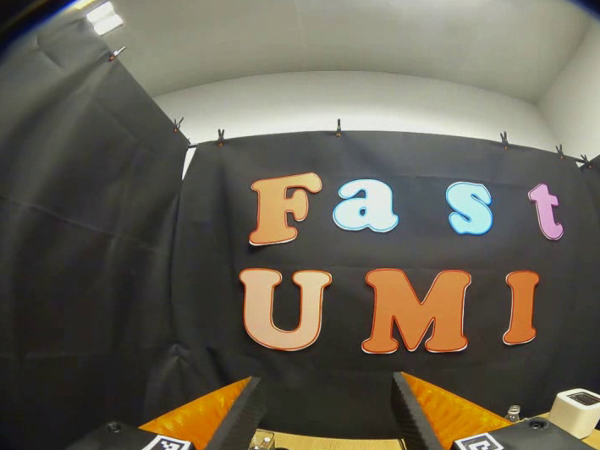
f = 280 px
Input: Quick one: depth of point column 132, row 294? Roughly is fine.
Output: 66 cm
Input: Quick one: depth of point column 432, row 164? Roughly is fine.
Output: 87 cm
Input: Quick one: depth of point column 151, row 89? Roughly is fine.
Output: 200 cm
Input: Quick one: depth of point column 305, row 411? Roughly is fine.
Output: 69 cm
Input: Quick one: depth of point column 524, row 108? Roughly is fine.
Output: 146 cm
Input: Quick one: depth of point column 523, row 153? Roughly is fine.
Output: 79 cm
